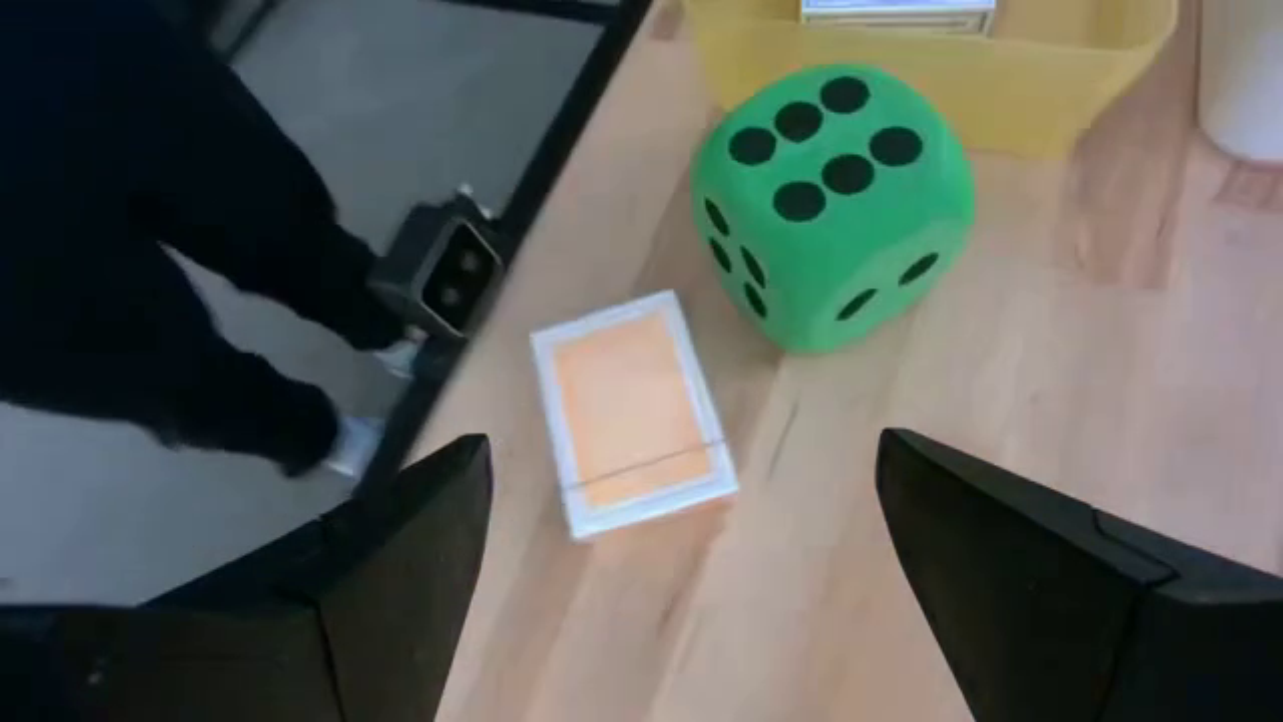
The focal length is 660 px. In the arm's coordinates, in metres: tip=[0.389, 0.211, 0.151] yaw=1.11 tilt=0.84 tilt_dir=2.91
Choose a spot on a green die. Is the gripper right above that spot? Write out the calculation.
Green die: pixel (830, 183)
Going straight down, the gripper lands at: (767, 582)
Offset right in the image ≈ 0.037 m
Offset up in the image ≈ 0.114 m
Image right, in the arm's axes = (cos(yaw), sin(yaw)) = (cos(1.11), sin(1.11)) = (0.445, 0.896)
Image up, in the arm's axes = (-sin(yaw), cos(yaw)) = (-0.896, 0.445)
Move = offset right × image right + offset up × image up = 0.037 × (0.445, 0.896) + 0.114 × (-0.896, 0.445) = (-0.086, 0.084) m
Goal = tip + move = (0.389, 0.211) + (-0.086, 0.084) = (0.303, 0.295) m
Length of the move = √((-0.086)² + 0.084²) = 0.120 m
Lined up (within 0.02 m)? 0.120 ≥ 0.02, so no
